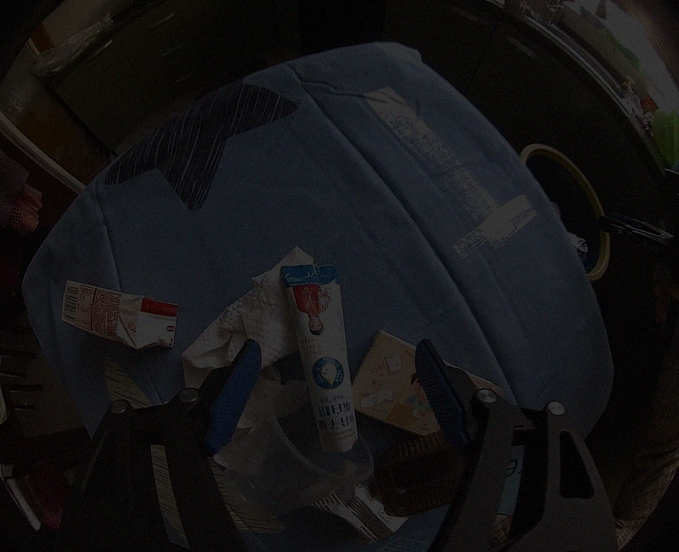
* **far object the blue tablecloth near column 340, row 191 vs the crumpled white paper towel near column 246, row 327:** the blue tablecloth
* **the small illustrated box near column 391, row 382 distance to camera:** 162 mm
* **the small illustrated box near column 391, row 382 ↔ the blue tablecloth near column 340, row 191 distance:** 151 mm
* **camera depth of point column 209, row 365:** 163 mm
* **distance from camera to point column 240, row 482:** 155 mm
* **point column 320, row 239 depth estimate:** 198 mm
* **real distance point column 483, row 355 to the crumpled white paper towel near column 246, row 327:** 180 mm
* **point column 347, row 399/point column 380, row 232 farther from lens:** point column 380, row 232
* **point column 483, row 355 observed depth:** 179 mm
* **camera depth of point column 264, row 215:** 202 mm
